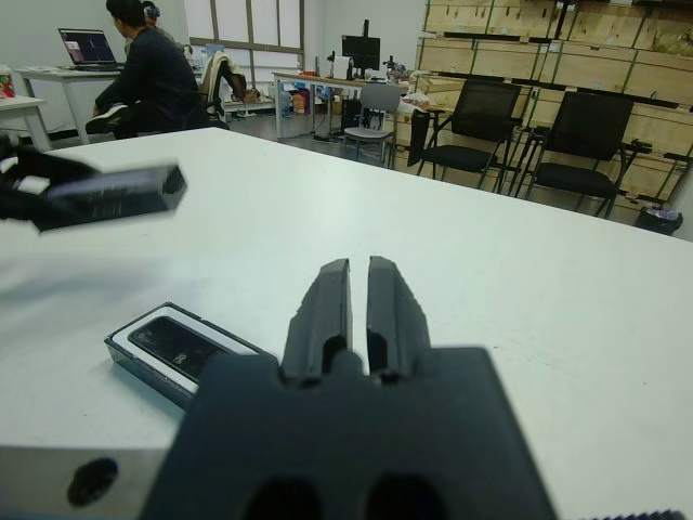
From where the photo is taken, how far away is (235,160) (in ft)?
2.118

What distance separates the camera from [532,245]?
1.411 feet

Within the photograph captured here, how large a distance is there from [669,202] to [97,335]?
3386 millimetres

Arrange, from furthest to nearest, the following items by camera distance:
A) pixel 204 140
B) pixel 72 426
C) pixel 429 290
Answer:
pixel 204 140, pixel 429 290, pixel 72 426

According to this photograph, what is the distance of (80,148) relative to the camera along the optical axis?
633 millimetres

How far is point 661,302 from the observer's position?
0.340 m

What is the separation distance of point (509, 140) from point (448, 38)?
1.158 metres

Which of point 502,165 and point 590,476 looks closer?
point 590,476

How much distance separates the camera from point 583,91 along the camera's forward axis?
2356 mm

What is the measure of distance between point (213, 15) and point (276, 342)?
202.35 inches

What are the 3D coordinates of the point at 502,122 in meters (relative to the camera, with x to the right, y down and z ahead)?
(1.112, -1.184, 2.449)

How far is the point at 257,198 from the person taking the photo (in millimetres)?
490

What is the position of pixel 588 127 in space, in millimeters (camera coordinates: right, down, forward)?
(1621, -1057, 2232)

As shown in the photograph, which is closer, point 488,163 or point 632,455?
point 632,455

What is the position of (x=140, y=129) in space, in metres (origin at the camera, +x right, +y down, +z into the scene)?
(-1.427, -0.977, 2.097)

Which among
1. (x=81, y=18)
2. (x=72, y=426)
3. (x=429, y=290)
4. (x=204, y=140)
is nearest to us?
(x=72, y=426)

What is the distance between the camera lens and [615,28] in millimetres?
2216

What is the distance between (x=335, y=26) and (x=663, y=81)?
4.003m

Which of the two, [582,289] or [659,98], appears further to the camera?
[659,98]

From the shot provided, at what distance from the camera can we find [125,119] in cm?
203.5

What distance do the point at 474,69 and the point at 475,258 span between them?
3.103 metres

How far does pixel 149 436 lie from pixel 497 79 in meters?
3.320

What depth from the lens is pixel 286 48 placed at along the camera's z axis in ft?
15.415
